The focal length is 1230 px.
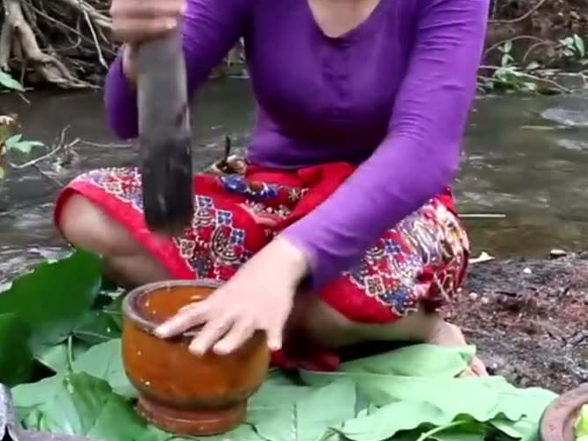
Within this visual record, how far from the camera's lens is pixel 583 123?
424 cm

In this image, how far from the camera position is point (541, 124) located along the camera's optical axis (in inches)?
165

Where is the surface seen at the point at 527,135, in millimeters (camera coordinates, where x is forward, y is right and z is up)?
(4013, 750, 274)

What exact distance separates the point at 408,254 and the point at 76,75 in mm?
2994

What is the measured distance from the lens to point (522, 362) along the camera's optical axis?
2.13 m

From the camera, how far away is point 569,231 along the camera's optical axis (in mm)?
3038

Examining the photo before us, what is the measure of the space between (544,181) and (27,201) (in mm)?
1422

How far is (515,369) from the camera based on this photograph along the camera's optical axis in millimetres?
2092

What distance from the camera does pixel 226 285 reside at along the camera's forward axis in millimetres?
1389

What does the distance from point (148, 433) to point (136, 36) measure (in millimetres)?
484

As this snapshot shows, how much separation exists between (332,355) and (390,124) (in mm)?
343

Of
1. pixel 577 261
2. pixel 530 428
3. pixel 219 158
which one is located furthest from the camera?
pixel 219 158

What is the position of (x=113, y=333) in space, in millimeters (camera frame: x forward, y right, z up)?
(1773, -262, -165)

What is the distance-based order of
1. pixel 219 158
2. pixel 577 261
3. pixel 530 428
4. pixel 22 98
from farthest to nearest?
pixel 22 98 → pixel 219 158 → pixel 577 261 → pixel 530 428

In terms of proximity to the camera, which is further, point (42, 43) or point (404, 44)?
point (42, 43)

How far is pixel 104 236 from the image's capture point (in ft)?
5.69

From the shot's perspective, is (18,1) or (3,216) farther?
(18,1)

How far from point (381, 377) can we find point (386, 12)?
496 millimetres

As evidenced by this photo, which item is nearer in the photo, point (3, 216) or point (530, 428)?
point (530, 428)

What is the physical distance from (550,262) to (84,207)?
1.32 metres

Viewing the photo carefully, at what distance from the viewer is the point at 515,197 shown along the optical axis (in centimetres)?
330

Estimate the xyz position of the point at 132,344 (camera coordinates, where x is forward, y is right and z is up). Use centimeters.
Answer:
(142, -19, -14)

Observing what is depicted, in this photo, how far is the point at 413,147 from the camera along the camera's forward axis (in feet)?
5.05
